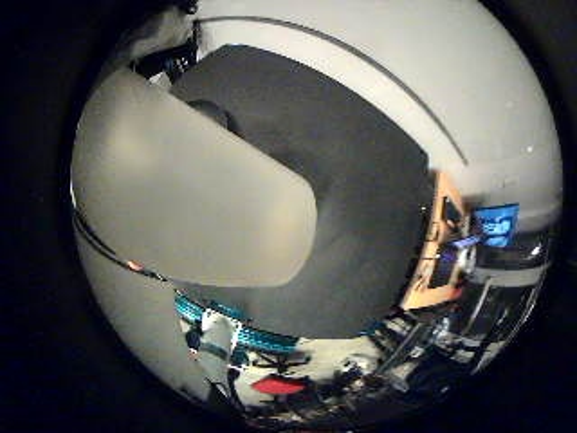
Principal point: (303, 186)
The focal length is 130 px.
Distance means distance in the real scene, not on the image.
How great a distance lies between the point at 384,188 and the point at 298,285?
38.4cm

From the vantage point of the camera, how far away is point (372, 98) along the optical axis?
1.666ft

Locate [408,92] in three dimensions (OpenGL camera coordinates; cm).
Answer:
(36.1, 36.8, -40.4)

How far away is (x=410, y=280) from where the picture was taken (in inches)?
17.17

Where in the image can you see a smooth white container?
(190, 199)

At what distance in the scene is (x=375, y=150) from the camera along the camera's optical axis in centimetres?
43.7

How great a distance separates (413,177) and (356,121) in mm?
307

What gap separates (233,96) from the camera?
0.349 m

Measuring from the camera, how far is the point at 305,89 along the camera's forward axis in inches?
16.46

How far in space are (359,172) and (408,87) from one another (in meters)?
0.403

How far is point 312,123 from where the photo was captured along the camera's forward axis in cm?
39.6

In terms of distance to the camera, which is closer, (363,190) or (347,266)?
(347,266)

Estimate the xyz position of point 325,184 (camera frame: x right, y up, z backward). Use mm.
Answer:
(24, 3, -369)

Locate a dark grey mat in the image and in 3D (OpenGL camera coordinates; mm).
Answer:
(361, 208), at (130, -64, -382)

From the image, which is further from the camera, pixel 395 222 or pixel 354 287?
pixel 395 222

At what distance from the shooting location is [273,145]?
35.3cm

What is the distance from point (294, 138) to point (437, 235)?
755 mm

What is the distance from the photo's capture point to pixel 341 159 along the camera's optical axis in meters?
0.396

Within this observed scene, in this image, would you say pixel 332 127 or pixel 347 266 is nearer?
pixel 347 266
